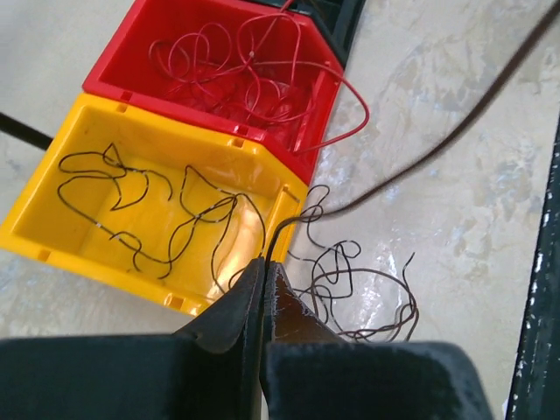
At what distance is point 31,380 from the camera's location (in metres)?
0.031

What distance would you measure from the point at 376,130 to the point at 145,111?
21.2cm

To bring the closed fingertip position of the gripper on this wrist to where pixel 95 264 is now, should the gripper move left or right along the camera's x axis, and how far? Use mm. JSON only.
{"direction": "left", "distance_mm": 109}

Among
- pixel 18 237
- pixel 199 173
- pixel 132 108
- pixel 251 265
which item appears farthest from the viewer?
pixel 199 173

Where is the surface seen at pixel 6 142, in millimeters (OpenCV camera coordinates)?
(-259, -66, 313)

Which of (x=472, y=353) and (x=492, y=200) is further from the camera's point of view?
(x=492, y=200)

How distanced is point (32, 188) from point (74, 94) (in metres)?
0.154

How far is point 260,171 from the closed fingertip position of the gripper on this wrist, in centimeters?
12.3

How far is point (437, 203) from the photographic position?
0.316 metres

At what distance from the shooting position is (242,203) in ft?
0.998

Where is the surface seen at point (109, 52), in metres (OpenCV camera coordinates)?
(-0.133, -0.122, 0.256)

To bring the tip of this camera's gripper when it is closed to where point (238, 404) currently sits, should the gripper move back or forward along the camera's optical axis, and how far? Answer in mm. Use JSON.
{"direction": "back", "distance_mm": 90}

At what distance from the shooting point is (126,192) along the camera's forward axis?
0.989 feet

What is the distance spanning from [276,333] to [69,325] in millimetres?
266

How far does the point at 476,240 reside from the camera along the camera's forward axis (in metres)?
0.308

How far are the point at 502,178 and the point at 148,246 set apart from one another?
1.098ft

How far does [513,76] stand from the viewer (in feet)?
1.192

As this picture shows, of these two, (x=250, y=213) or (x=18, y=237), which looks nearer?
(x=18, y=237)

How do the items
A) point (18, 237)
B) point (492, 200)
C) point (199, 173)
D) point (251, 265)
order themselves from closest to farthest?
point (251, 265)
point (18, 237)
point (199, 173)
point (492, 200)

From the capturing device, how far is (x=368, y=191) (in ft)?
1.039

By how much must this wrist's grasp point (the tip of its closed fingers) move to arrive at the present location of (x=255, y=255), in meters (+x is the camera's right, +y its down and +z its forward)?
(-0.018, 0.011, 0.140)

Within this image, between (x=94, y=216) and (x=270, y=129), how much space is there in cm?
17.3

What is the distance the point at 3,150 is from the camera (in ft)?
1.018

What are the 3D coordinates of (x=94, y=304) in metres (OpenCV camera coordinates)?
(-0.156, 0.074, 0.276)

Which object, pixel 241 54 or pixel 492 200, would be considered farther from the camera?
pixel 492 200

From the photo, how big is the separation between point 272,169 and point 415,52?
23.8cm

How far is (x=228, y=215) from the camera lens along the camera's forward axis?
0.984ft
